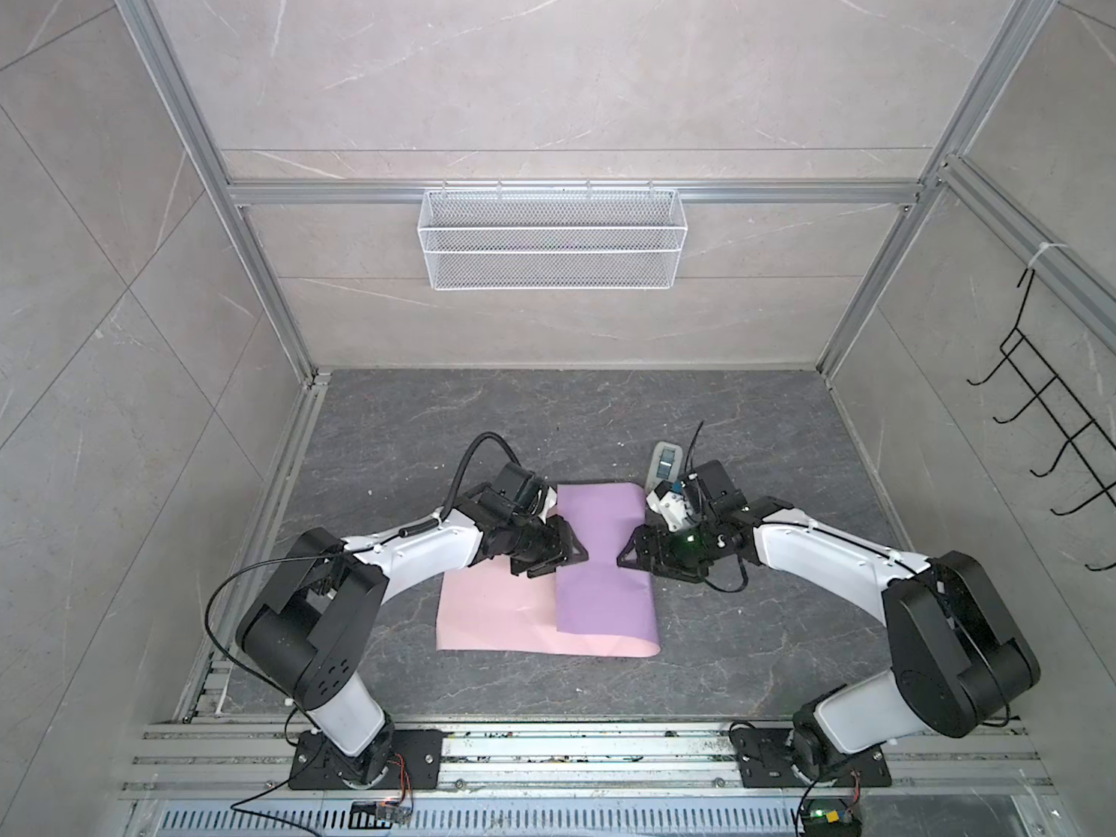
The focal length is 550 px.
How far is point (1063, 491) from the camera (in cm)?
72.0
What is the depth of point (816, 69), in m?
0.811
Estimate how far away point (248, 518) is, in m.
1.049
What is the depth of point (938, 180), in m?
0.901
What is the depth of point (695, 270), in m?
1.066
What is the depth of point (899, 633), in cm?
46.5
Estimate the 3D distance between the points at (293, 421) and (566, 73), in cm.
87.7
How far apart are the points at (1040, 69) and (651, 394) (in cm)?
75.8
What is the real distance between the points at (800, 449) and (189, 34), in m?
1.223
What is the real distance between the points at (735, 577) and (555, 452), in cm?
44.7
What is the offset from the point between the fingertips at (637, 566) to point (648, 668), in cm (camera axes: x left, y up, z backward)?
-0.9, -14.2, 4.9
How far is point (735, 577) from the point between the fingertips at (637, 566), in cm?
18.0
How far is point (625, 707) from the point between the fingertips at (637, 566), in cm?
20.4
